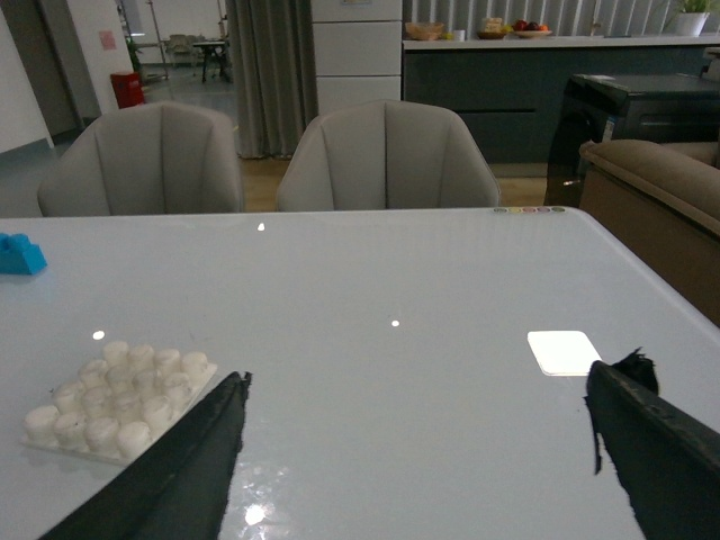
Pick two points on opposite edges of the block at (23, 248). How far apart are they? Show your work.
True size ≈ 6.1 cm
Endpoints: (23, 234), (23, 273)
Size in the image = 273 − 234 = 39 px
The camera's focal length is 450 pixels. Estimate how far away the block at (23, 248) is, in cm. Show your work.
Depth = focal length × true size / size in the image = 450 × 6.1 / 39 = 70.4 cm
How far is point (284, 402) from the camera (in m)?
0.449
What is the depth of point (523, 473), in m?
0.375
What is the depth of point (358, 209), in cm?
96.7
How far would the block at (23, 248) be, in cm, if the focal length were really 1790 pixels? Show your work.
Depth = focal length × true size / size in the image = 1790 × 6.1 / 39 = 280.0 cm
